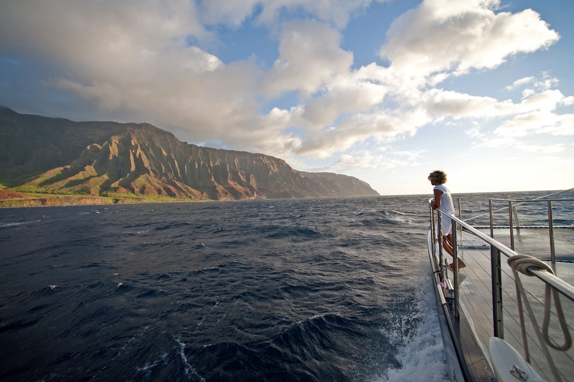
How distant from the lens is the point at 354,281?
754 cm

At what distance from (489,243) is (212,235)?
1801 centimetres

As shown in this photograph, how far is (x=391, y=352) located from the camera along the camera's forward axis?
429 cm

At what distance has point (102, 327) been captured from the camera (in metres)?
5.76

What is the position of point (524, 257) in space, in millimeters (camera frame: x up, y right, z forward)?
(-450, 1573, 1544)

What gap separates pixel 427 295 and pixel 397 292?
72cm

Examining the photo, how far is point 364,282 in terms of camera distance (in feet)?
24.2

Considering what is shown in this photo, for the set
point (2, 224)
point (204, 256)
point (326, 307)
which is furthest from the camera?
point (2, 224)

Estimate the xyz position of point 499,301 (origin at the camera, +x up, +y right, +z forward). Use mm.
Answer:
(-1036, 1967, 2149)

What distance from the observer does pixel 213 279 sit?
8501 mm

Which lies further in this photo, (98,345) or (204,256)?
(204,256)

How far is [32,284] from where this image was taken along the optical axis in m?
8.49

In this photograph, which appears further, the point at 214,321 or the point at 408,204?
the point at 408,204

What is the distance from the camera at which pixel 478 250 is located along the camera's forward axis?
6.81 metres

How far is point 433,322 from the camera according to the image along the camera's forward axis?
16.5 feet

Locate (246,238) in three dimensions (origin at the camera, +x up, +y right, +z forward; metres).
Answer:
(-3.40, -2.86, 16.34)

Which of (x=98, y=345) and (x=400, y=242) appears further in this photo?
(x=400, y=242)

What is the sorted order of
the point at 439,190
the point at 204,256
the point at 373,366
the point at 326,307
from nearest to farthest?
the point at 373,366
the point at 439,190
the point at 326,307
the point at 204,256

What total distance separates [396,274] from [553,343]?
257 inches

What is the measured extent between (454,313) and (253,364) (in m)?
3.46

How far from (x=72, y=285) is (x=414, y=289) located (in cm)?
1144

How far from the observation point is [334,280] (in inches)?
303

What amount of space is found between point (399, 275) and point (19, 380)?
9.24m
